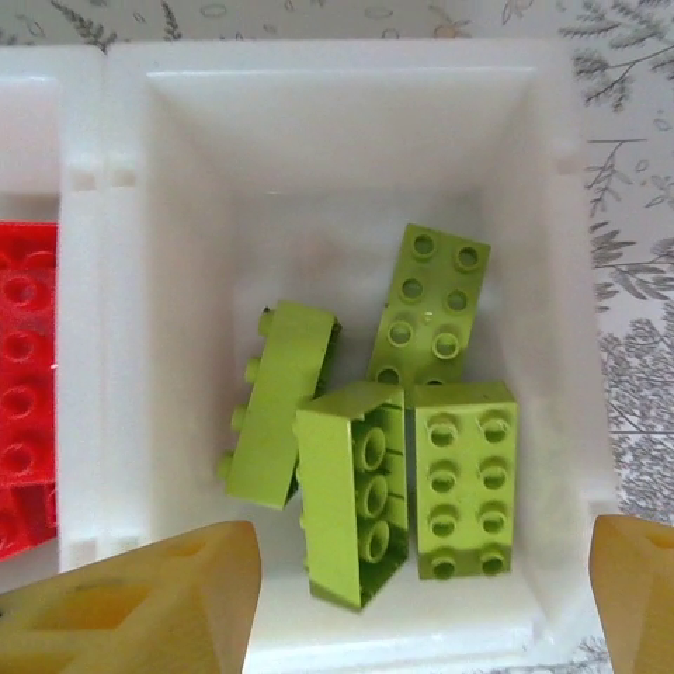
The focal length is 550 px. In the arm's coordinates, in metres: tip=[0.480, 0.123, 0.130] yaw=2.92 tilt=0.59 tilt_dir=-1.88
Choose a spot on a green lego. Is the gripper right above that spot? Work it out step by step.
Green lego: at (289, 375)
Where the gripper would land: (409, 488)
Offset right in the image ≈ -0.037 m
Offset up in the image ≈ 0.036 m
Image right, in the arm's axes = (cos(yaw), sin(yaw)) = (cos(2.92), sin(2.92)) = (-0.976, 0.220)
Image up, in the arm's axes = (-sin(yaw), cos(yaw)) = (-0.220, -0.976)
Move = offset right × image right + offset up × image up = -0.037 × (-0.976, 0.220) + 0.036 × (-0.220, -0.976) = (0.028, -0.043) m
New position = tip + move = (0.480, 0.123) + (0.028, -0.043) = (0.508, 0.080) m
Length of the move = √(0.028² + (-0.043)²) = 0.051 m
Lined up (within 0.02 m)? 0.051 ≥ 0.02, so no
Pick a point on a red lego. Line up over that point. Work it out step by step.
Red lego: at (24, 443)
Where the gripper would land: (409, 488)
Offset right in the image ≈ -0.110 m
Offset up in the image ≈ 0.016 m
Image right, in the arm's axes = (cos(yaw), sin(yaw)) = (cos(2.92), sin(2.92)) = (-0.976, 0.220)
Image up, in the arm's axes = (-sin(yaw), cos(yaw)) = (-0.220, -0.976)
Move = offset right × image right + offset up × image up = -0.110 × (-0.976, 0.220) + 0.016 × (-0.220, -0.976) = (0.104, -0.040) m
New position = tip + move = (0.480, 0.123) + (0.104, -0.040) = (0.584, 0.083) m
Length of the move = √(0.104² + (-0.040)²) = 0.111 m
Lined up already (within 0.02 m)? 0.111 ≥ 0.02, so no
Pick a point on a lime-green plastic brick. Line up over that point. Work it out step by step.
Lime-green plastic brick: at (351, 431)
Where the gripper would land: (409, 488)
Offset right in the image ≈ -0.016 m
Offset up in the image ≈ 0.018 m
Image right, in the arm's axes = (cos(yaw), sin(yaw)) = (cos(2.92), sin(2.92)) = (-0.976, 0.220)
Image up, in the arm's axes = (-sin(yaw), cos(yaw)) = (-0.220, -0.976)
Move = offset right × image right + offset up × image up = -0.016 × (-0.976, 0.220) + 0.018 × (-0.220, -0.976) = (0.012, -0.021) m
New position = tip + move = (0.480, 0.123) + (0.012, -0.021) = (0.492, 0.102) m
Length of the move = √(0.012² + (-0.021)²) = 0.024 m
Lined up already (within 0.02 m)? 0.024 ≥ 0.02, so no
